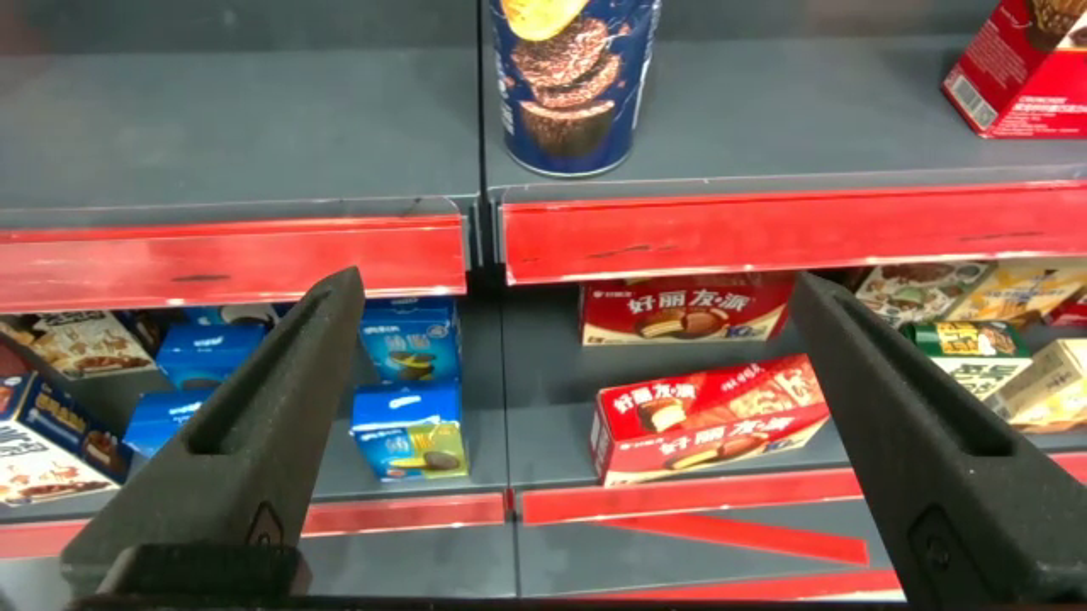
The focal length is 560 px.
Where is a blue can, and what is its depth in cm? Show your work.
Pixel: (569, 85)
Endpoints: (500, 88), (641, 88)
Apparent span = 641 − 500 = 141 px
Real span ≈ 6.2 cm
Depth = focal length × real span / apparent span = 560 × 6.2 / 141 = 24.6 cm
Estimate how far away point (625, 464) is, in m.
0.535
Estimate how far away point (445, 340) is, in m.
0.574
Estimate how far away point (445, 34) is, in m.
0.349
